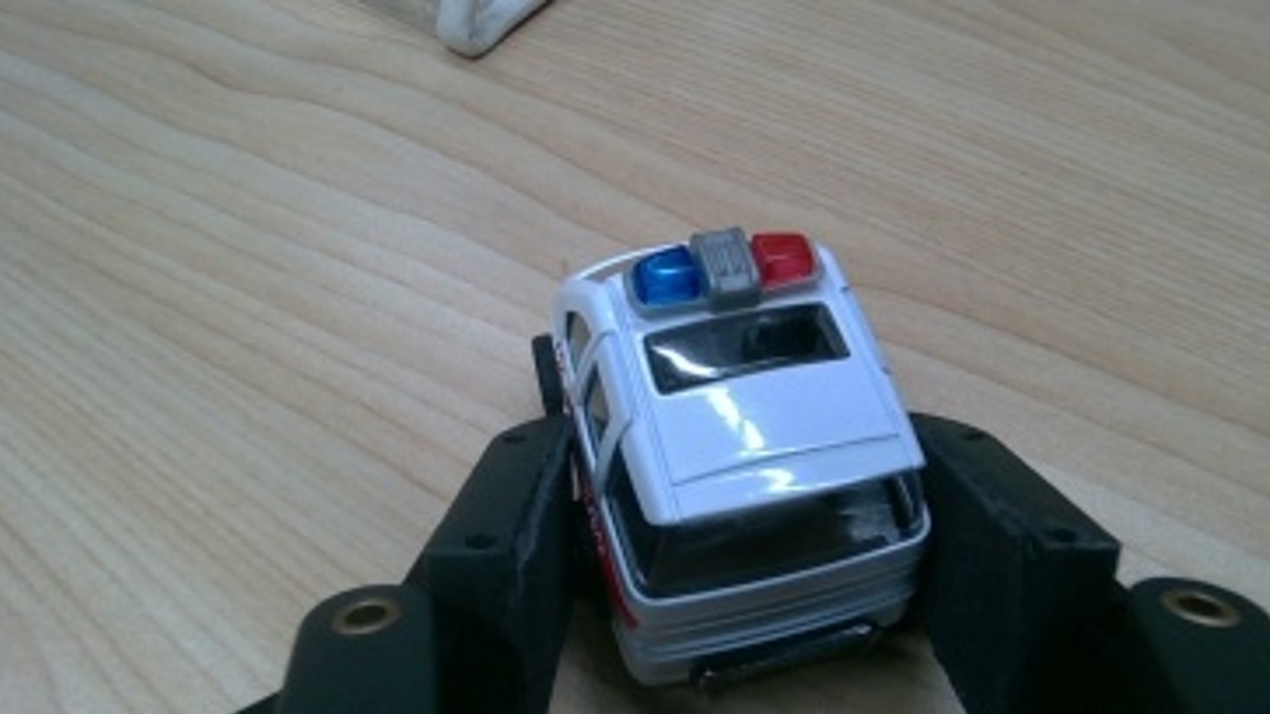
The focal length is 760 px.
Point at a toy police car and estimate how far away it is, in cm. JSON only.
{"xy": [750, 456], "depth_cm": 7.7}
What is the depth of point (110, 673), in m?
0.101
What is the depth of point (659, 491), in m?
0.075
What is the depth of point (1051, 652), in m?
0.069
